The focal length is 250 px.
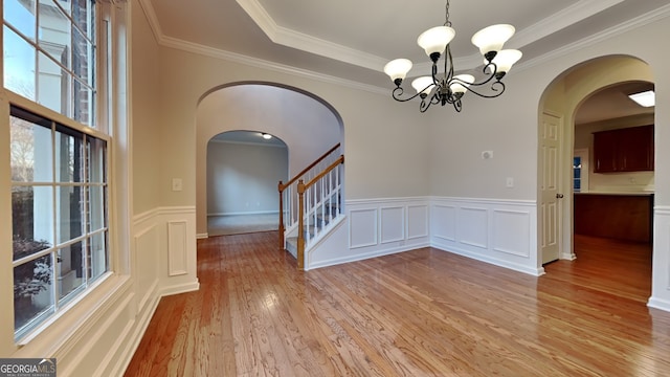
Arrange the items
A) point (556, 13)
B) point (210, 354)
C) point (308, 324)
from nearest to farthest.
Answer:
1. point (210, 354)
2. point (308, 324)
3. point (556, 13)

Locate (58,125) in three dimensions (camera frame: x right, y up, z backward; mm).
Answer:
(-1255, 287, -1148)

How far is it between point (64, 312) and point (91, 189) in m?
0.65

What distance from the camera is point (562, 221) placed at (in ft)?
11.8

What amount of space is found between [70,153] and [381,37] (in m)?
2.84

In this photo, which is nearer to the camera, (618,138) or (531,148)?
(531,148)

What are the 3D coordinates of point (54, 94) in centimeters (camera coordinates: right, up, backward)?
(-127, 43, -115)

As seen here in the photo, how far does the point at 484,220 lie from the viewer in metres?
3.59

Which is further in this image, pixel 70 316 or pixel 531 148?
pixel 531 148

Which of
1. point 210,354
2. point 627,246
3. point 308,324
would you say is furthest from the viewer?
point 627,246

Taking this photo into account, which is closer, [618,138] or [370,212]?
[370,212]

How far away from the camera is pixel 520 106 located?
10.3ft

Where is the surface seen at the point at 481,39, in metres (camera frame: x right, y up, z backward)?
(0.98, 1.00, -1.69)

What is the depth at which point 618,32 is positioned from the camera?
2371 millimetres

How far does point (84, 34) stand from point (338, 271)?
117 inches

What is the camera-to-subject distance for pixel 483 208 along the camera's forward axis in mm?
3592

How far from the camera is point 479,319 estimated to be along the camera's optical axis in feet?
6.72

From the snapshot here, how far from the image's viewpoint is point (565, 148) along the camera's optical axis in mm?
3582

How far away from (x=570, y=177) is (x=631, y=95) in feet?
5.85

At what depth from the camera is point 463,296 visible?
2467 millimetres

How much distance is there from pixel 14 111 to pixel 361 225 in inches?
130

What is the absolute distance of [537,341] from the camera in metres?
1.76

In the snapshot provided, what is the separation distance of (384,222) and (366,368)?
2.52m
